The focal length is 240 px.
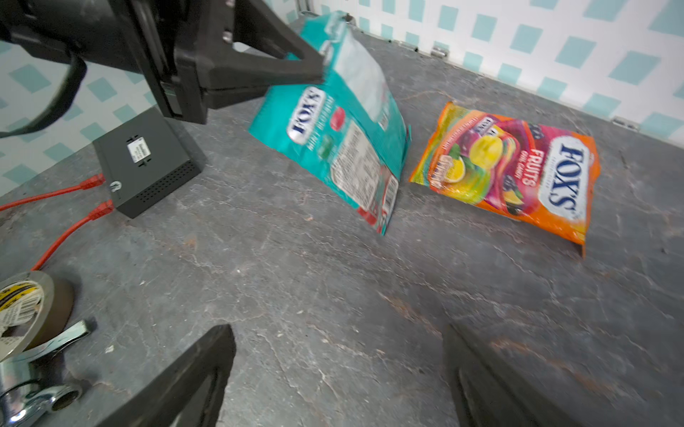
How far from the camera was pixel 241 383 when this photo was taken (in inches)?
7.96

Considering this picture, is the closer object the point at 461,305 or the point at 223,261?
the point at 461,305

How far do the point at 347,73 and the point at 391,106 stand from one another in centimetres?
8.1

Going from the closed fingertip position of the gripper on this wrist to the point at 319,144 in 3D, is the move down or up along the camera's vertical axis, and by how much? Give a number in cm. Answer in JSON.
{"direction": "up", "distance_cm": 9.3}

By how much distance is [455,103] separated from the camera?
0.34 metres

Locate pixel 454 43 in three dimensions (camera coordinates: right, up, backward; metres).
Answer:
(0.199, 0.259, -0.406)

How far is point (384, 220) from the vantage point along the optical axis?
0.25 metres

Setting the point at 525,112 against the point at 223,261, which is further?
the point at 525,112

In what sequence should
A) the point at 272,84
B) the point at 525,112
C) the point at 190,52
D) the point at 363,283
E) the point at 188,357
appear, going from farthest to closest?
the point at 525,112 > the point at 363,283 > the point at 272,84 > the point at 190,52 > the point at 188,357

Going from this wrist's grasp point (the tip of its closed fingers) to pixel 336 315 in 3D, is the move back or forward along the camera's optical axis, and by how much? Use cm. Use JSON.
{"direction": "forward", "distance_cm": 12.5}

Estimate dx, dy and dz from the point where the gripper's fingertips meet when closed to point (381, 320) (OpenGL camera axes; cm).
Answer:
(4.0, -4.4, -11.9)

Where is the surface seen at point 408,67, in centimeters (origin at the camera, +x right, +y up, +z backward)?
(11.8, 21.6, -39.6)

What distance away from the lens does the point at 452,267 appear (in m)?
0.23

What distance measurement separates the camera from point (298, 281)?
24.1cm

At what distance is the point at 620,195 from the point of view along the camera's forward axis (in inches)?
9.69

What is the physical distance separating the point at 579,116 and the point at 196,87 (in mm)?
423

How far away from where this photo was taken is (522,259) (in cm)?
22.6

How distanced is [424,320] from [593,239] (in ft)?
0.59

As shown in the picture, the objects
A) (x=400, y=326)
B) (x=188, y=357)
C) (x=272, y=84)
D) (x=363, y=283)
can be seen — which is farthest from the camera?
(x=363, y=283)

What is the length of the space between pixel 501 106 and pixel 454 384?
35.4cm

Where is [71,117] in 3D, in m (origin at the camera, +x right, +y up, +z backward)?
(-0.450, 0.141, -0.405)

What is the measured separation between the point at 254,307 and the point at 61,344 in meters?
0.18

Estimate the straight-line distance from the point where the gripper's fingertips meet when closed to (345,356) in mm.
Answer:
128

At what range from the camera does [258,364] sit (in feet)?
0.68

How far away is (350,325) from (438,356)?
75 mm

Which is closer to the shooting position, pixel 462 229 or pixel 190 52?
pixel 190 52

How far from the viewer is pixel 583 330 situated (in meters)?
0.19
